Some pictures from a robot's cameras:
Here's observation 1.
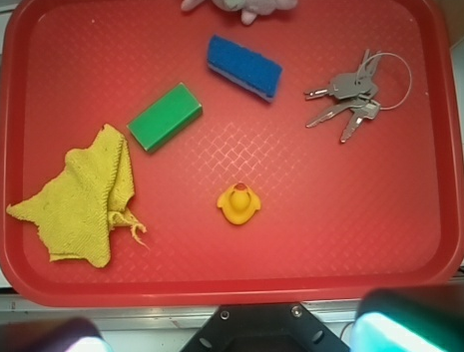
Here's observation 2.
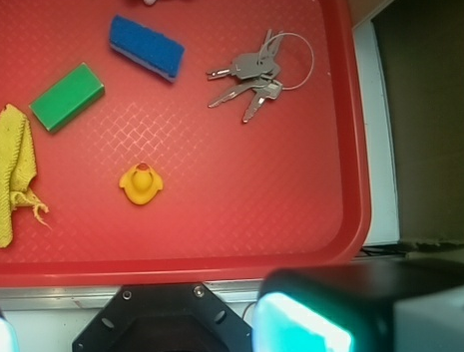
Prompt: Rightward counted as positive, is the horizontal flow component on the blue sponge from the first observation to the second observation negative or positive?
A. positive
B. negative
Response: B.

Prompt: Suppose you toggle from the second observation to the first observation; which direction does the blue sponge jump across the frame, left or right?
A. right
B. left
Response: A.

